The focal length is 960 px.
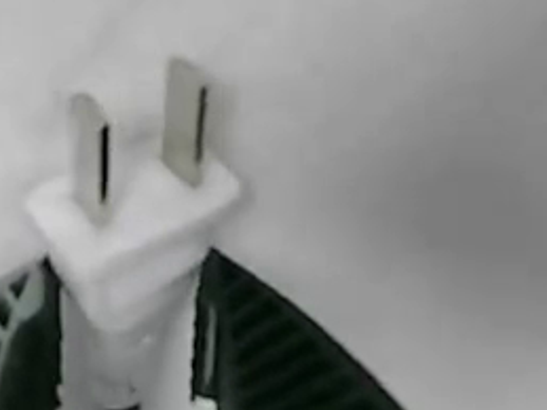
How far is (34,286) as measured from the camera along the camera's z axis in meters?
0.118

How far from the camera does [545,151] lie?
0.131m

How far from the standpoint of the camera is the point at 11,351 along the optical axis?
0.353 ft

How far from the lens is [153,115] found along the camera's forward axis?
0.380ft

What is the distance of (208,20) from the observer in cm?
10.9

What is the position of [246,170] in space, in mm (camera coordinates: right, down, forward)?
(-3, -4, 123)

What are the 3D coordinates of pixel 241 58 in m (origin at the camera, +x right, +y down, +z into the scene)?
(-0.004, -0.017, 0.113)

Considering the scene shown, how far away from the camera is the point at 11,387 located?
105 millimetres

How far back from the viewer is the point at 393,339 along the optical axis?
14.9cm

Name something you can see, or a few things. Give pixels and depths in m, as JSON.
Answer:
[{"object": "white two-prong plug", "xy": [134, 208], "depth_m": 0.120}]

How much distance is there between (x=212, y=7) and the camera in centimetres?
10.8
